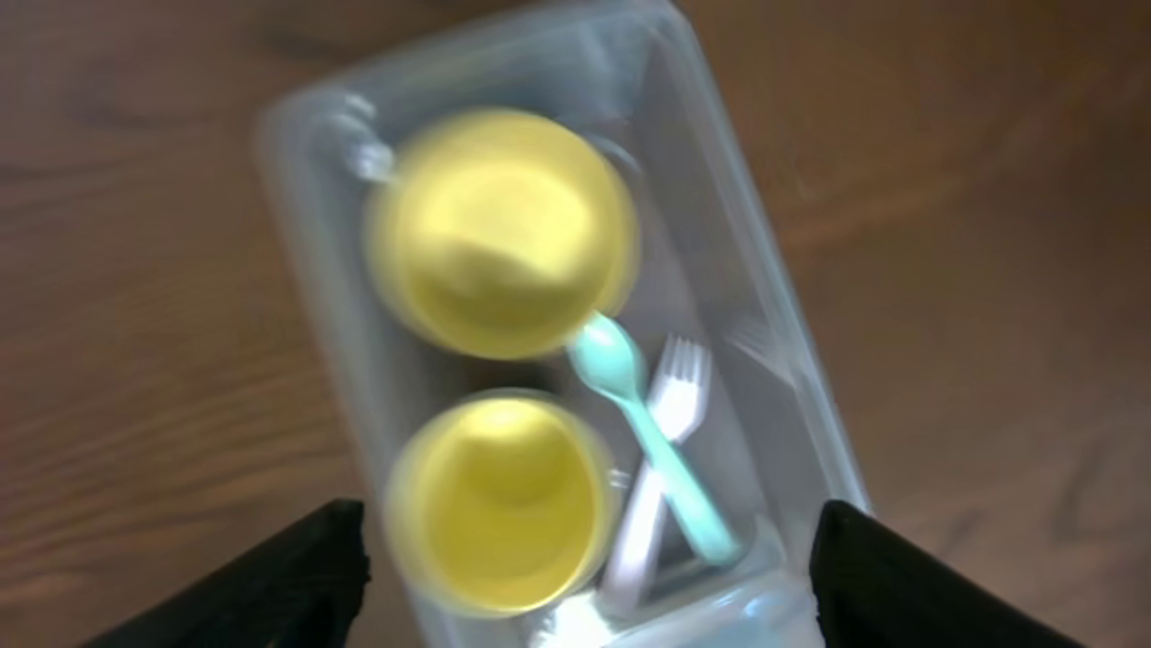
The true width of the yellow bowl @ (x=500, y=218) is 12.1 cm.
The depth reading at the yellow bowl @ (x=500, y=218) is 31.2 cm.
